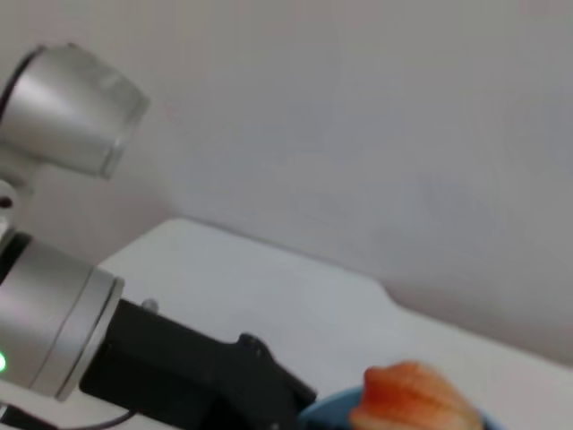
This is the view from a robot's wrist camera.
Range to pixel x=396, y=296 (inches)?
24.4 in, roughly.
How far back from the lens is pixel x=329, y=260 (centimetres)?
The depth is 65.9 cm.
